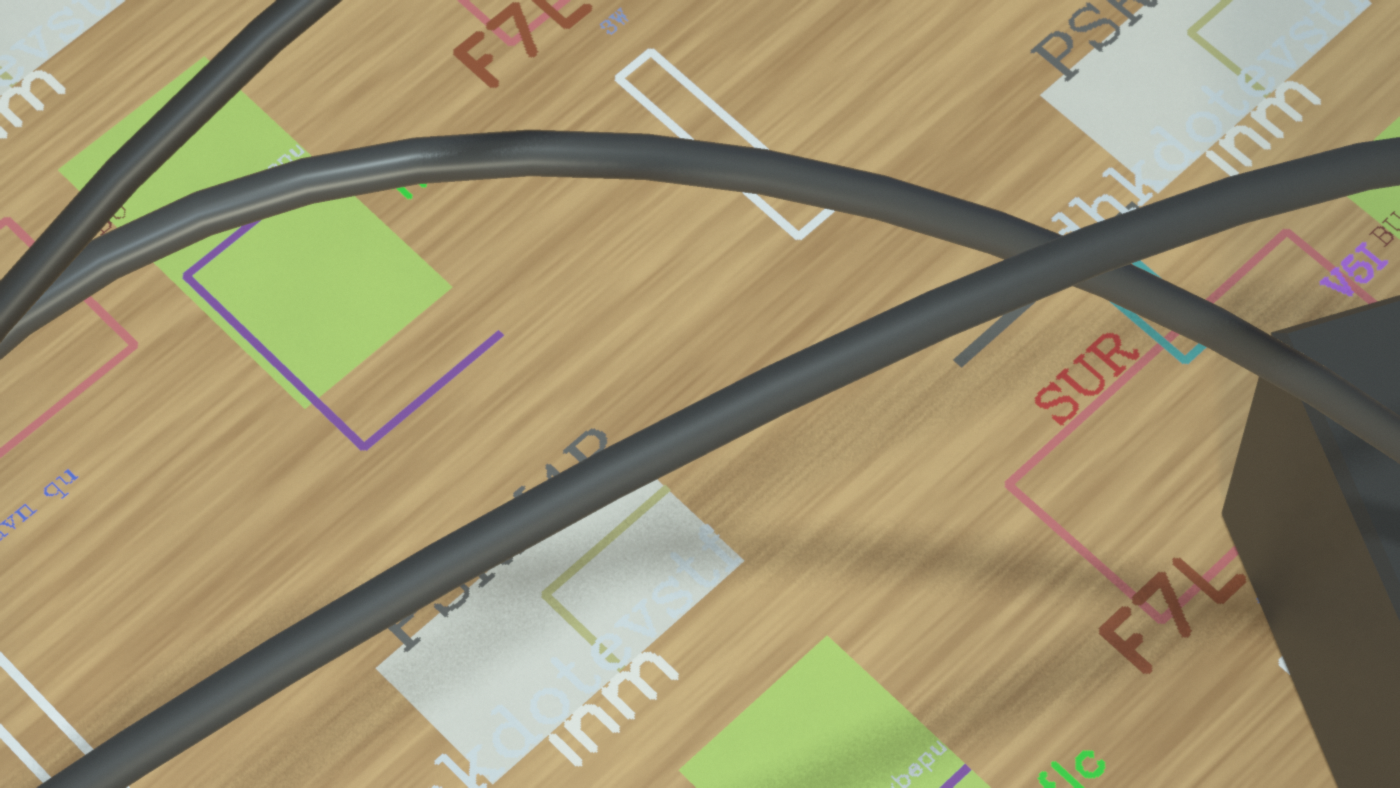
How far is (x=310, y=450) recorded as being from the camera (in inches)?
27.10

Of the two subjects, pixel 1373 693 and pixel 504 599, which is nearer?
pixel 1373 693

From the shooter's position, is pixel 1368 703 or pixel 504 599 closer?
pixel 1368 703

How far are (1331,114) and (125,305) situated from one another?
24.4 centimetres

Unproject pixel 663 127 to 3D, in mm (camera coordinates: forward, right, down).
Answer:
(721, -7, -54)

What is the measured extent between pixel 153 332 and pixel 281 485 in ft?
0.141

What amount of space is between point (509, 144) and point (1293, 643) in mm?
233

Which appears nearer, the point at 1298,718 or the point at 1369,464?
the point at 1369,464

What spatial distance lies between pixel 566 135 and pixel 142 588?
0.732 feet

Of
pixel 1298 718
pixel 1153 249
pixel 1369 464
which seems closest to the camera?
pixel 1153 249

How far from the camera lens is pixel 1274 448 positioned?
631 mm

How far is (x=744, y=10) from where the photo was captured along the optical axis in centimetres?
73.4

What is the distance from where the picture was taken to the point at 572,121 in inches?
28.42

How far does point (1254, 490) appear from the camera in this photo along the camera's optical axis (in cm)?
65.1

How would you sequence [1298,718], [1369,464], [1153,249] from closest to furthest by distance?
[1153,249]
[1369,464]
[1298,718]

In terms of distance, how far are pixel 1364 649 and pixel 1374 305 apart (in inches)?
2.33

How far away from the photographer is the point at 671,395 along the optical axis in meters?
0.693

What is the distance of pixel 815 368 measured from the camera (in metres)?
0.451

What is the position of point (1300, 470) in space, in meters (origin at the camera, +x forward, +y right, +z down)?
(0.620, 0.104, 0.013)

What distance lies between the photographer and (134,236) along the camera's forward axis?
48.1 cm

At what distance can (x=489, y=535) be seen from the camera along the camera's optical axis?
45.0 cm

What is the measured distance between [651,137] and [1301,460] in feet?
0.585

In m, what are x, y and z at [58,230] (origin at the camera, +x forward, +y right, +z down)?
(0.424, -0.076, -0.019)
